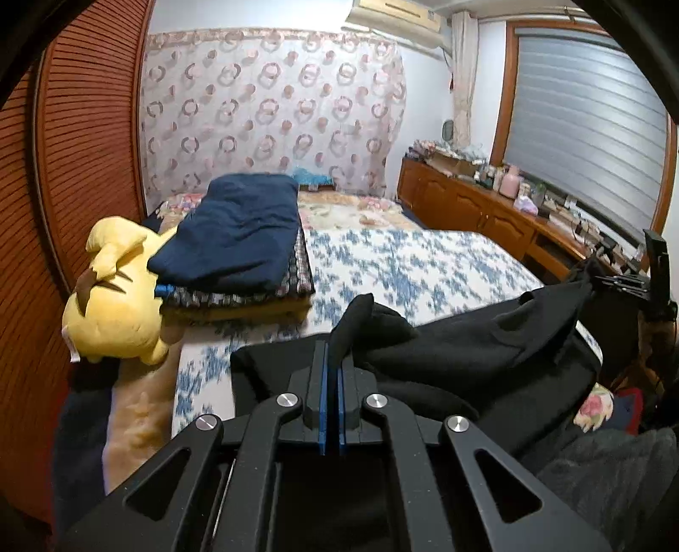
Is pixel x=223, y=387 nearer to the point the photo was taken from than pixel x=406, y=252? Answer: Yes.
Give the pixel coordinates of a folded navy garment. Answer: x=238, y=238
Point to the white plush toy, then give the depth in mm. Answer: I can't see the white plush toy here.
